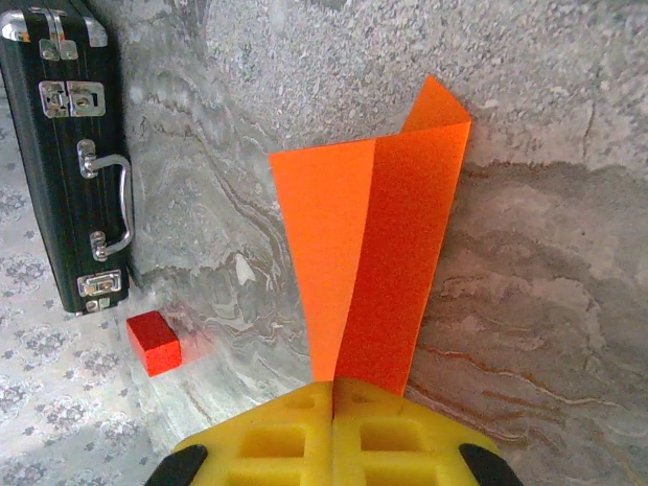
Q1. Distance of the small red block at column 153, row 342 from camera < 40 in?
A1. Yes

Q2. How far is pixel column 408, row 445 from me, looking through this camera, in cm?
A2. Estimated at 7.2 cm.

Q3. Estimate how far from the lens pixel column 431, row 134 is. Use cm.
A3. Somewhere near 10.0 cm.

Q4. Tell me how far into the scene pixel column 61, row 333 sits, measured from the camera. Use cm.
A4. Looks like 63.2 cm.

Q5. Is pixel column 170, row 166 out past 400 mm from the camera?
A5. No

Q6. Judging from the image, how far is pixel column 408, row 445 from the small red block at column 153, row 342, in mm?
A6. Approximately 338 mm.

